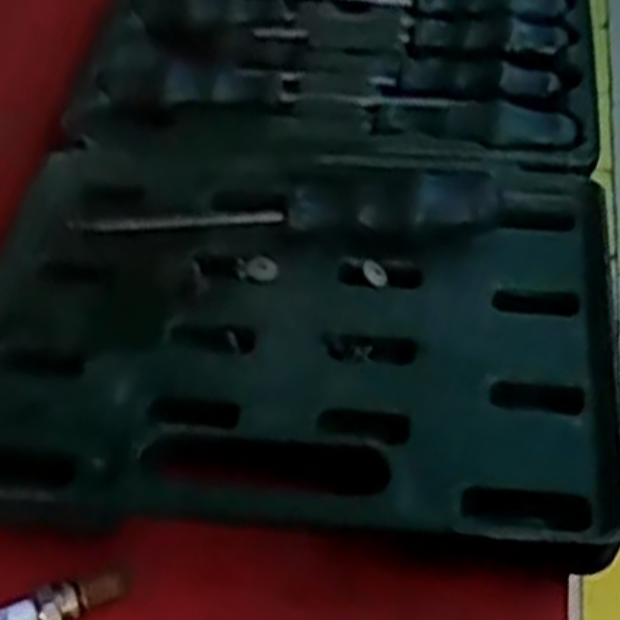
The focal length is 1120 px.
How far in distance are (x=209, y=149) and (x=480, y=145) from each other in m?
0.131

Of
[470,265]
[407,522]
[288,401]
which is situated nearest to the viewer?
[407,522]

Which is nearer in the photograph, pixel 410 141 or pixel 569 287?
pixel 569 287

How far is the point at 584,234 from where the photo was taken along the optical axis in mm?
513

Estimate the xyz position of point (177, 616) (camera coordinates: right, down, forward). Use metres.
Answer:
(-0.048, 0.110, 0.396)

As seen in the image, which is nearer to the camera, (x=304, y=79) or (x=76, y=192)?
(x=76, y=192)

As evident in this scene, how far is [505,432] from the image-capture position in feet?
1.430

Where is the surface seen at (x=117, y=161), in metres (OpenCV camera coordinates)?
(-0.093, -0.071, 0.556)

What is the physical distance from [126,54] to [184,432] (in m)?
0.272

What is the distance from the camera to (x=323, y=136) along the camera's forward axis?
1.849 feet

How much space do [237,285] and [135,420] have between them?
0.278ft

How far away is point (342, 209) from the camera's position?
19.72 inches

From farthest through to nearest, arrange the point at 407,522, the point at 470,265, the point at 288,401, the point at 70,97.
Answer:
the point at 70,97, the point at 470,265, the point at 288,401, the point at 407,522

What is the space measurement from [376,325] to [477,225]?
0.070 m

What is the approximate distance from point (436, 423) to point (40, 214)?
0.699 ft

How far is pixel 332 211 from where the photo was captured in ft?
1.648

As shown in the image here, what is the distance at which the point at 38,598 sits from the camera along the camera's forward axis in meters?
0.393

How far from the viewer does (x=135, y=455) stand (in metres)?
0.417

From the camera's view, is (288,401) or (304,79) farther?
(304,79)

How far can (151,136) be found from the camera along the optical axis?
0.566 meters

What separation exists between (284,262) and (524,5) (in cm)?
23.3

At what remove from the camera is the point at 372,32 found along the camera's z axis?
63.2 cm

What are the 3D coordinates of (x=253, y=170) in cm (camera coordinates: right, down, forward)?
(-2.7, -6.6, 54.6)
